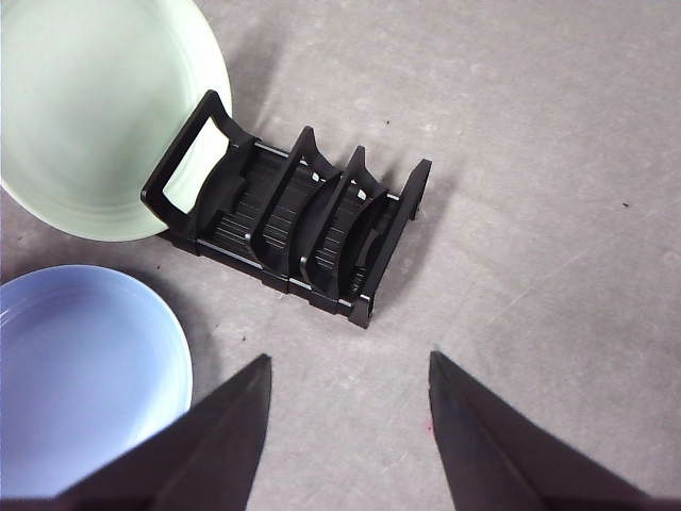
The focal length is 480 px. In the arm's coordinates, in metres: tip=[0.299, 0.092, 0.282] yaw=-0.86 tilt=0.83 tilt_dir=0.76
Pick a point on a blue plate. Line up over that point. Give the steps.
Blue plate: pixel (96, 353)
Where the gripper would land: (365, 447)
Error right in the image: about -0.209 m
Error up in the image: about 0.067 m
Image right, in the arm's axes = (cos(yaw), sin(yaw)) = (cos(-0.86), sin(-0.86)) = (0.652, -0.758)
Image up, in the arm's axes = (-sin(yaw), cos(yaw)) = (0.758, 0.652)
Move = error right * image right + error up * image up = -0.209 * (0.652, -0.758) + 0.067 * (0.758, 0.652) = (-0.085, 0.202) m
New position = tip + move = (0.299, 0.092) + (-0.085, 0.202) = (0.214, 0.294) m
Distance to move = sqrt((-0.085)^2 + 0.202^2) = 0.219 m
Already lined up (within 0.02 m)? 0.219 >= 0.02, so no
